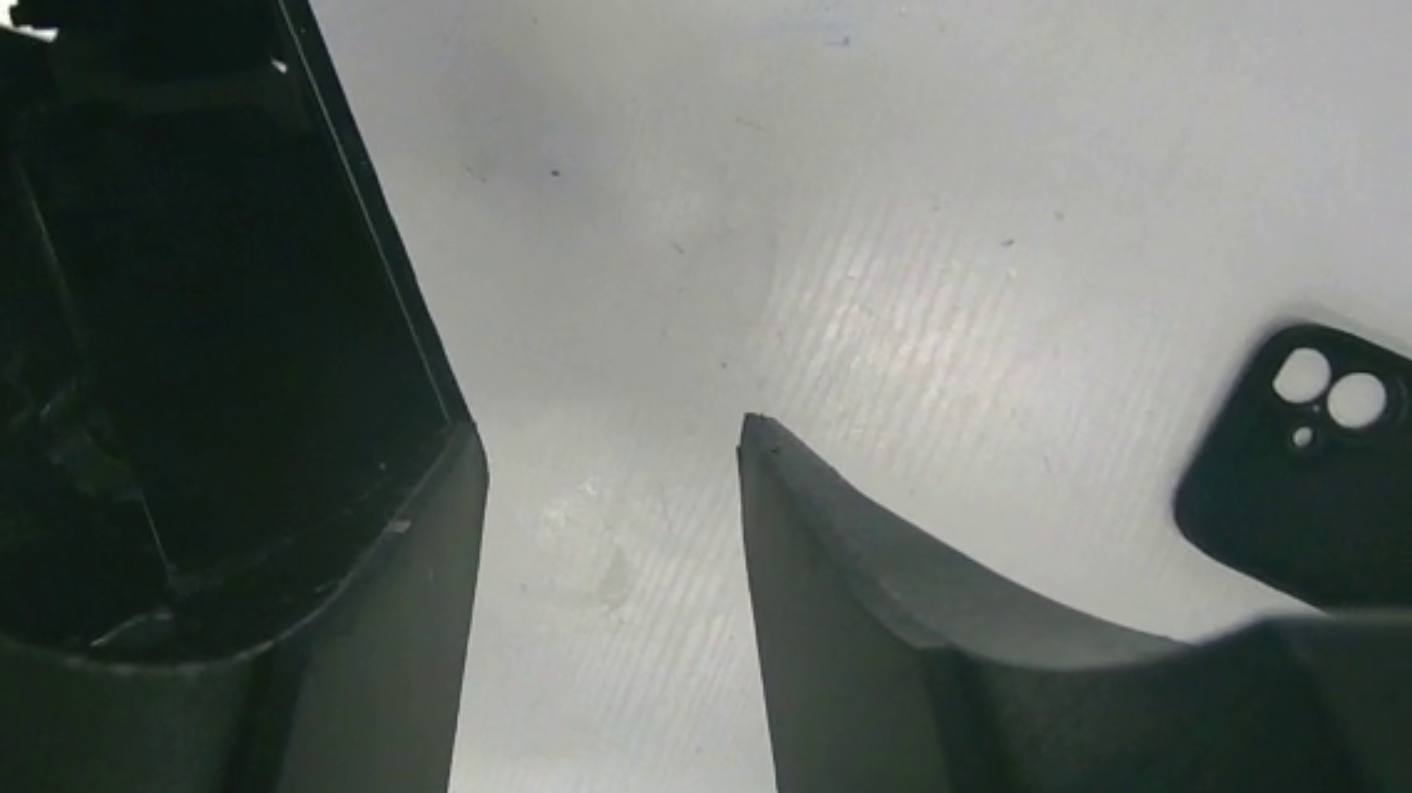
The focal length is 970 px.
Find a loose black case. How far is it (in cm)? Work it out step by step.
Location: (1321, 463)
Opposite edges: (1292, 324), (1292, 595)
Size in the image = 595 − 324 = 271 px
Physical size ≈ 8.0 cm
Depth = focal length × physical size / size in the image = 970 × 8.0 / 271 = 28.6 cm
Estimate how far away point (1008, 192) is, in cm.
28.8
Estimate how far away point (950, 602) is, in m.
0.08
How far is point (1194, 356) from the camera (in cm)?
28.7
